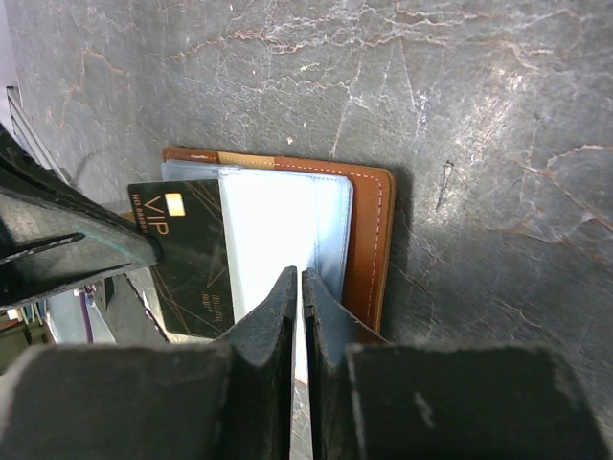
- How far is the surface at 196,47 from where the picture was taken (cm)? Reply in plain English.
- The depth of the surface at 196,47 is 18 centimeters.
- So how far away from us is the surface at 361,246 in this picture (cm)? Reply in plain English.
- In this image, the depth of the surface at 361,246 is roughly 13 centimeters.
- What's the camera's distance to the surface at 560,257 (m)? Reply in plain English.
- The range from the camera to the surface at 560,257 is 0.09 meters.
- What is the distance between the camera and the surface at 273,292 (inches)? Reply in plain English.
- The surface at 273,292 has a depth from the camera of 4 inches.
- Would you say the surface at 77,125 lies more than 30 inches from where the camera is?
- No
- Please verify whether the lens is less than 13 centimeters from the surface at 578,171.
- Yes
